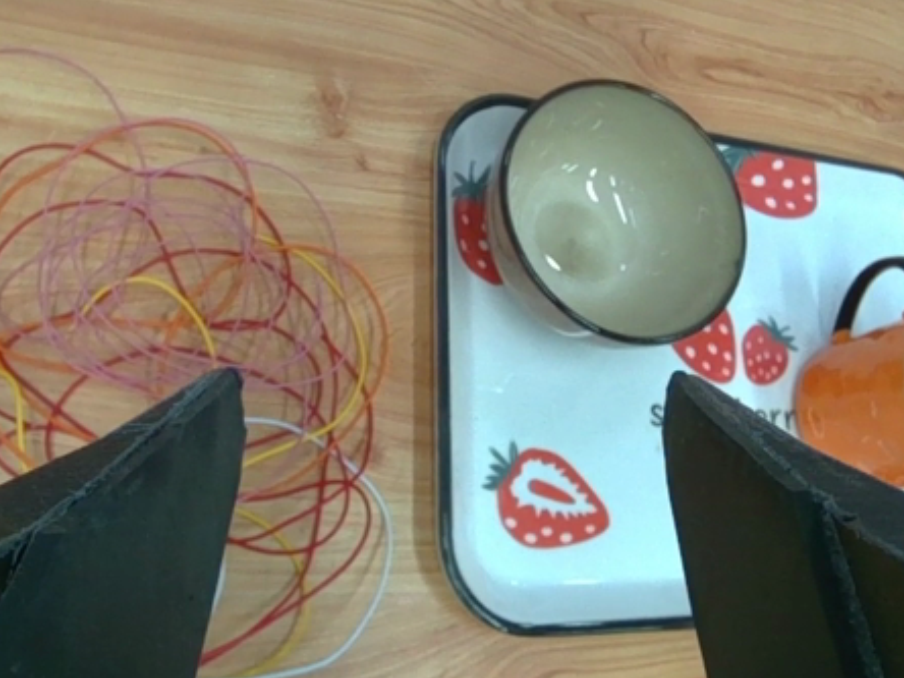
The sideways correction needed to align the end effector with the beige bowl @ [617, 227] is 8.1 cm right.
Relative to the camera, the beige bowl sits at a depth of 45.7 cm.
Looking down the gripper's axis, the fingertips are behind the tray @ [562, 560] by 8.6 cm.
